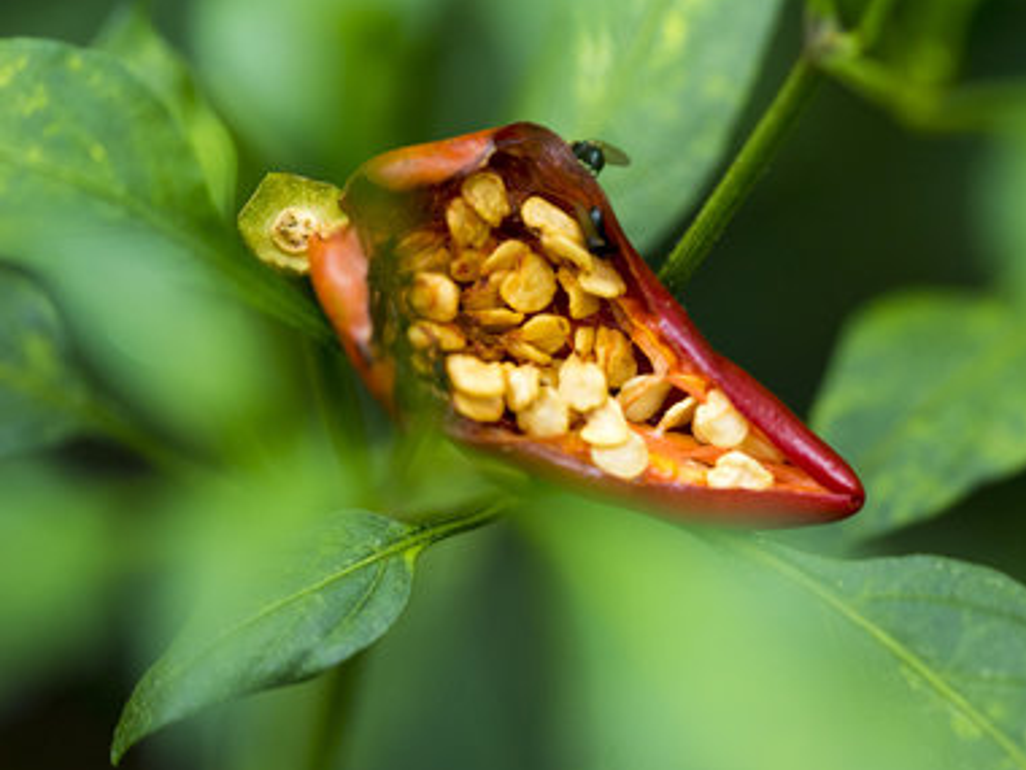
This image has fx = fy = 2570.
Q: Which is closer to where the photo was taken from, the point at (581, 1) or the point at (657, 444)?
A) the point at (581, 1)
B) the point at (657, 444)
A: B
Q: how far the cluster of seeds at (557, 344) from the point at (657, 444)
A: 0.010m
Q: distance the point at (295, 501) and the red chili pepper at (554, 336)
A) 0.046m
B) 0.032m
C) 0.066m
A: A
